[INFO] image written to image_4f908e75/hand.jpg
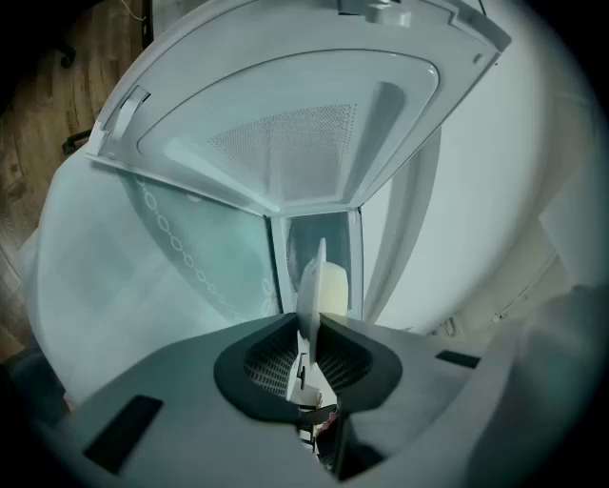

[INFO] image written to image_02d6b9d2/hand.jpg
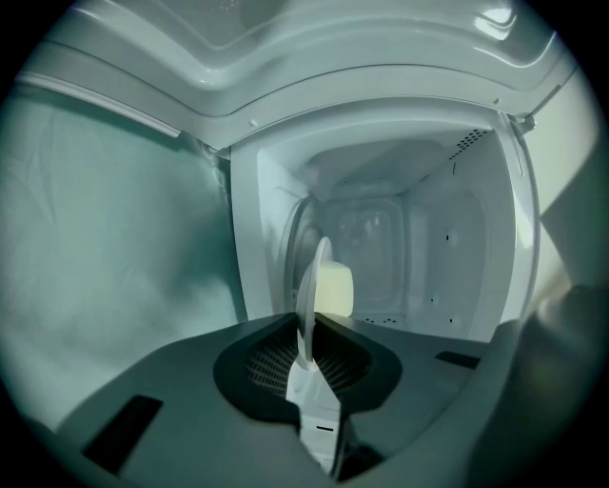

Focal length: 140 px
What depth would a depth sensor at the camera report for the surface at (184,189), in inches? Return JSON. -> {"answer_in": 3.2}
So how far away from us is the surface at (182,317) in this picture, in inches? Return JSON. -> {"answer_in": 3.0}
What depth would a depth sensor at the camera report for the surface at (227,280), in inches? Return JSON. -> {"answer_in": 4.7}
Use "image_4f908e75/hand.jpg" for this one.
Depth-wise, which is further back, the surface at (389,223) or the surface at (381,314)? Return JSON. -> {"answer": "surface at (381,314)"}
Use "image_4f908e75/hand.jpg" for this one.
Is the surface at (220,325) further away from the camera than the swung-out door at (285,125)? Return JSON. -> {"answer": true}
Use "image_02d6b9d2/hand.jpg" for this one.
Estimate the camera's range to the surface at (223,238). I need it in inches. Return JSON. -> {"answer_in": 4.6}
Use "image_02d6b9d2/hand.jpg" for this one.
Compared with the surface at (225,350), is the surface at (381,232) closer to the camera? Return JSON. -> {"answer": false}
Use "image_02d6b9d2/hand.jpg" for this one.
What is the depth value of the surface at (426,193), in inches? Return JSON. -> {"answer_in": 7.4}
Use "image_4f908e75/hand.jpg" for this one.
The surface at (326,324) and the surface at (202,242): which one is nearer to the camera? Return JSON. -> {"answer": "surface at (326,324)"}
